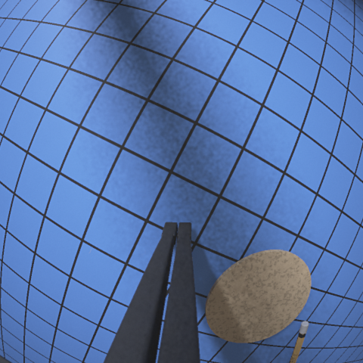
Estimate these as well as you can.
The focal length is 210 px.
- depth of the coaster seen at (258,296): 0.134 meters
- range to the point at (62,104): 0.126 meters
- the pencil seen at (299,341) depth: 0.136 meters
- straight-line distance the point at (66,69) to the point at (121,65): 0.046 meters
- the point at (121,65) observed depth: 0.126 meters
